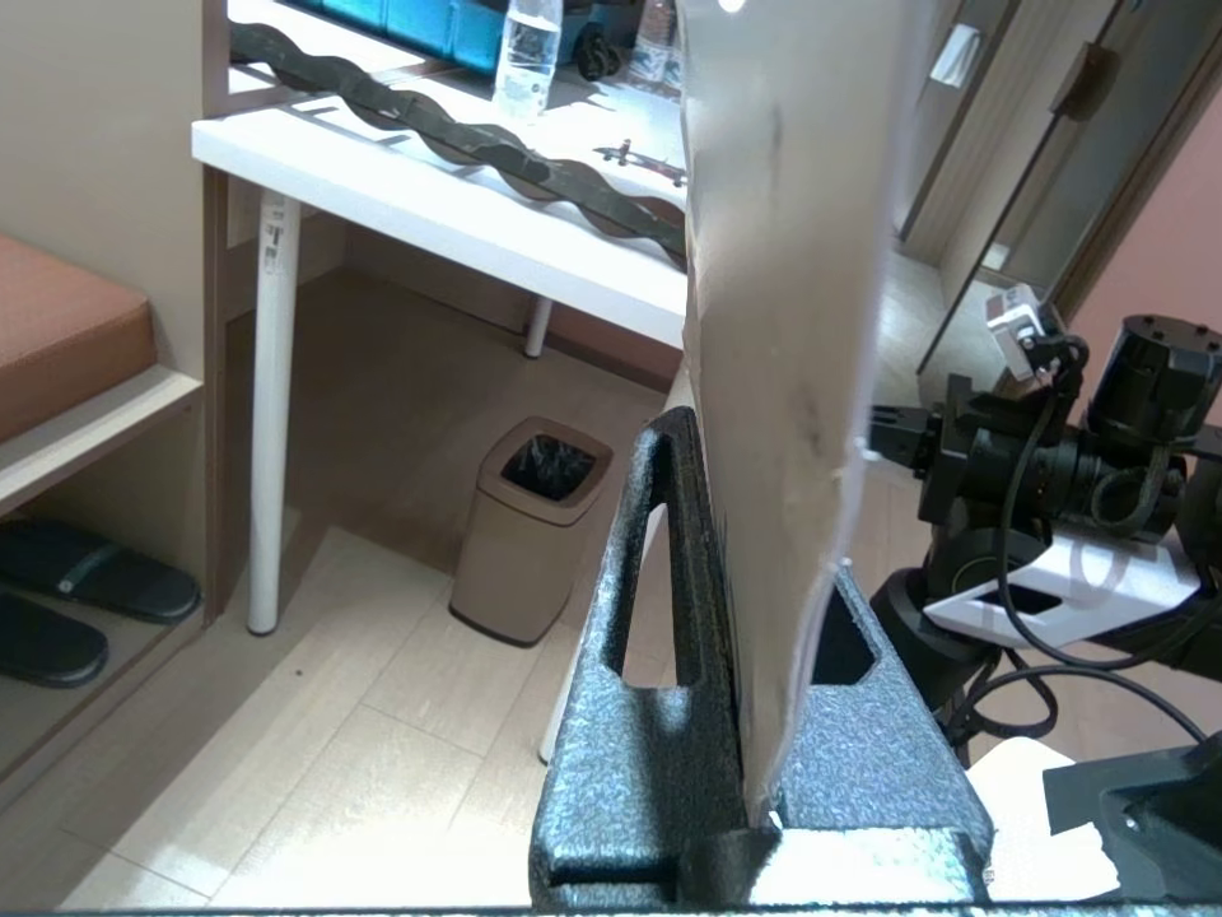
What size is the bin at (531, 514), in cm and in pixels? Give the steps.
Actual size: about 35.4 cm
Edges: (489, 634), (564, 423)
Size in the image = sqrt((564 - 489)^2 + (634 - 423)^2) = 224 px
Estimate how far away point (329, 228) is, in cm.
197.7
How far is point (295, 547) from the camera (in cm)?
133.3
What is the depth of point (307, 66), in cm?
83.5
